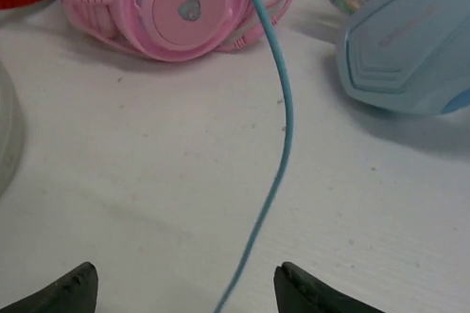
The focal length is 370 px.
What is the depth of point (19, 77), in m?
0.307
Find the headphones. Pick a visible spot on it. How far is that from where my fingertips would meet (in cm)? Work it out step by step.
Where the fingertips would meet: pixel (185, 272), depth ≈ 14.9 cm
Headphones: pixel (164, 22), depth ≈ 25.8 cm
Ahead = object depth - fingertip depth = 25.8 - 14.9 = 10.9 cm
Right of the fingertips ≈ -1.7 cm
Down from the fingertips ≈ -15.7 cm
Straight-line distance = √(ahead² + right² + down²) = √(10.9² + (-1.7)² + (-15.7)²) = 19.2 cm
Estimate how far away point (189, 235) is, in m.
0.245
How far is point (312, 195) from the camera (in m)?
0.259
